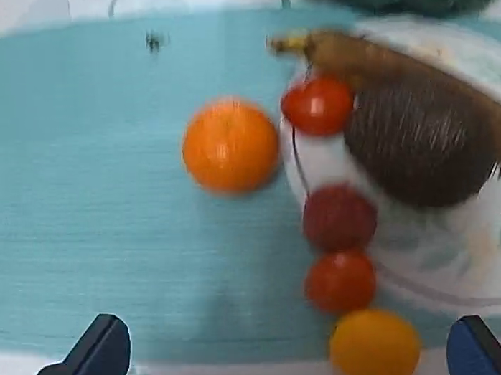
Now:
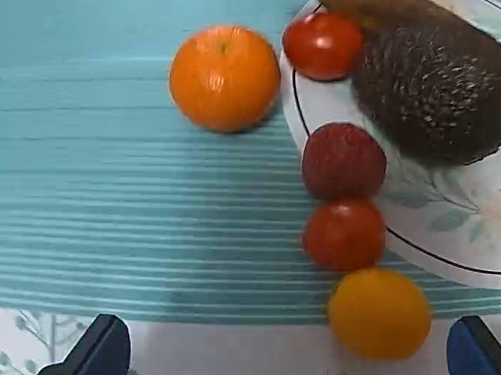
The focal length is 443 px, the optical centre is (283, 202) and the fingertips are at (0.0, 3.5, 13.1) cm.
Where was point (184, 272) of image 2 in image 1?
[201, 318]
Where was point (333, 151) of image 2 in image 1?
[328, 211]
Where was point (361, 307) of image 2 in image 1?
[359, 343]
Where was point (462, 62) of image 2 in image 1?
[437, 118]
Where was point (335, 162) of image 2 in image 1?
[331, 220]
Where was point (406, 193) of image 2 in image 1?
[398, 238]
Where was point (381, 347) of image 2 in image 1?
out of view
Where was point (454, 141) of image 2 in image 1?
[436, 190]
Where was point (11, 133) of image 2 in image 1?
[40, 200]
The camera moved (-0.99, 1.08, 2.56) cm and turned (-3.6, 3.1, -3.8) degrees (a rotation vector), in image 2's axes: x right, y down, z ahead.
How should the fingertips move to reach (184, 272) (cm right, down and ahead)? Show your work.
In image 1: (201, 318)
Lens distortion: too large to triangulate
Depth ~ 16.3 cm
Right of the camera = (x - centre x) * depth / focal length = (184 - 283) * 16.3 / 443 = -3.6 cm
Down from the camera = (y - centre y) * depth / focal length = (272 - 202) * 16.3 / 443 = 2.6 cm
Offset = (right, down, depth) - fingertips = (-3.6, 2.6, 16.3) - (0.0, 3.5, 13.1) = (-3.6, -0.9, 3.2) cm
Between the fingers? no
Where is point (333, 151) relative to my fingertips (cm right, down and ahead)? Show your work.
In image 1: (328, 211)
Lens distortion: small
Without the rotation = (328, 211) rotated by (3.6, -3.1, 3.8) degrees = (304, 185)
Shift in y = 185 - 151 = 34 px
Pixels from centre = 185 - 202 = -17 px
Depth = (focal length * move down - pixels from centre * move ahead) / shift = (443 * 1.08 - (-17) * 2.56) / 34 = (478.44 - (-43.52)) / 34 = 521.96 / 34 = 15.4 cm
Right of the camera = (x - centre x) * depth / focal length = (333 - 283) * 15.4 / 443 = 1.7 cm
Down from the camera = (y - centre y) * depth / focal length = (151 - 202) * 15.4 / 443 = -1.8 cm
Offset = (right, down, depth) - fingertips = (1.7, -1.8, 15.4) - (0.0, 3.5, 13.1) = (1.7, -5.3, 2.3) cm
Between the fingers? no
